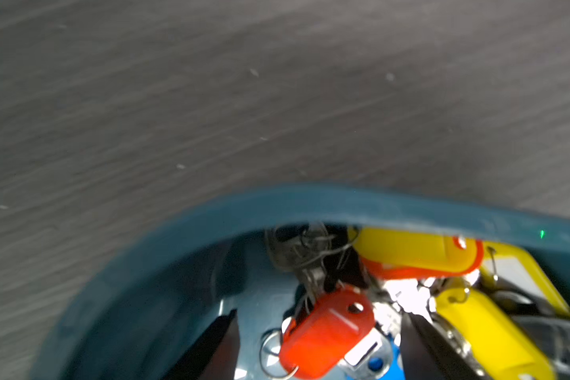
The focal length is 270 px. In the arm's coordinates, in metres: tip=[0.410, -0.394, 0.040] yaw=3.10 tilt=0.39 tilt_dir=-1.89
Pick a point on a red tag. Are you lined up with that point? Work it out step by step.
Red tag: pixel (340, 321)
Going straight down, the gripper lands at: (312, 328)
Error right in the picture ≈ 0.010 m
Error up in the picture ≈ 0.002 m
Picture right, in the arm's axes = (cos(yaw), sin(yaw)) = (cos(3.10), sin(3.10)) = (-0.999, 0.042)
Picture up, in the arm's axes = (-sin(yaw), cos(yaw)) = (-0.042, -0.999)
Move = error right · picture right + error up · picture up = 0.010 · (-0.999, 0.042) + 0.002 · (-0.042, -0.999) = (-0.010, -0.002) m
New position = tip + move = (0.410, -0.394) + (-0.010, -0.002) = (0.400, -0.396) m
Length of the move = √((-0.010)² + (-0.002)²) = 0.010 m
Lined up (within 0.02 m)? 0.010 < 0.02, so yes
